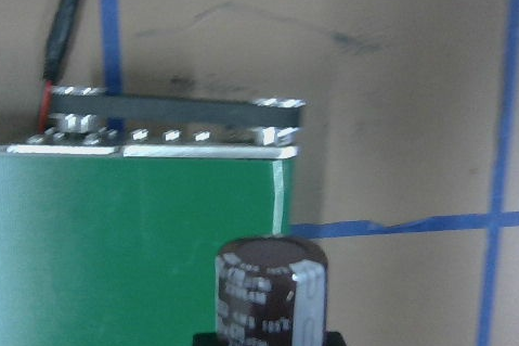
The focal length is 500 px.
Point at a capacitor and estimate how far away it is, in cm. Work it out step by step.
Position in the image: (271, 277)
Endpoints: (217, 336), (323, 336)
Apparent span = 323 - 217 = 106 px
Real span ≈ 2.8 cm
Depth = focal length · real span / apparent span = 500 · 2.8 / 106 = 13.2 cm
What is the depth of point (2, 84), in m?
0.271
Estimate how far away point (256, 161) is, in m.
0.225
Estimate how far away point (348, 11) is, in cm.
28.4
